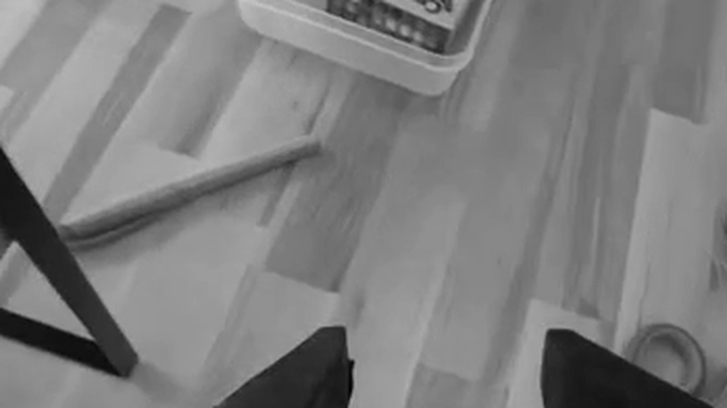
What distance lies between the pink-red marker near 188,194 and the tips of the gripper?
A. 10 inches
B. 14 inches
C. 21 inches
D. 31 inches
A
